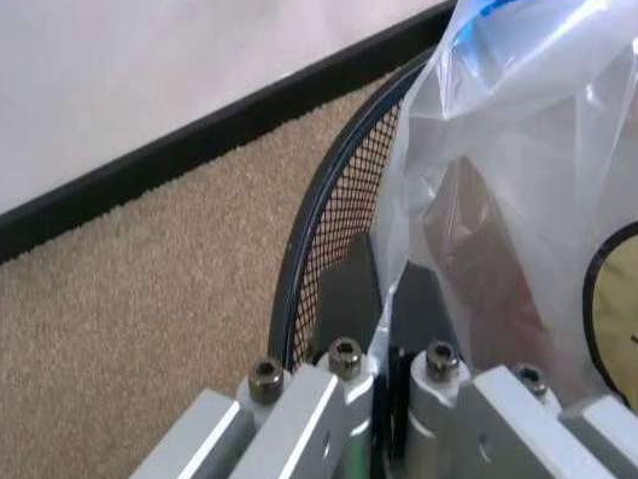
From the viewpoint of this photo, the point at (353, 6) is 45.6 centimeters away.
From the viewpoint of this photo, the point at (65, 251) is 48.7 centimeters away.
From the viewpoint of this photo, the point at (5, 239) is 46.9 centimeters away.
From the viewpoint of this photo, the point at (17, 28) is 34.5 centimeters away.
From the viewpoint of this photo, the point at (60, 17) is 35.2 centimeters away.
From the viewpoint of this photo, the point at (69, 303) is 46.3 centimeters away.
